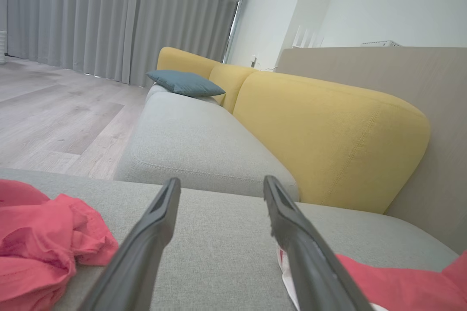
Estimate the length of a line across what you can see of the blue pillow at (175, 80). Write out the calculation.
Actual size ≈ 63.6 cm
Edges: (147, 75), (224, 91)
Size in pixels = √((224 - 147)² + (91 - 75)²) = 79 px
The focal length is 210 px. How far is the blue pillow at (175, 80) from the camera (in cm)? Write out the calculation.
Depth = focal length × actual size / size in pixels = 210 × 63.6 / 79 = 169.1 cm
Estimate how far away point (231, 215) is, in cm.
36.5
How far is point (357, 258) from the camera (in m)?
0.339
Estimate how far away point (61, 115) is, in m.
1.470
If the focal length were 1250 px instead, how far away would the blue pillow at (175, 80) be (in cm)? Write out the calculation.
Depth = focal length × actual size / size in pixels = 1250 × 63.6 / 79 = 1006.3 cm
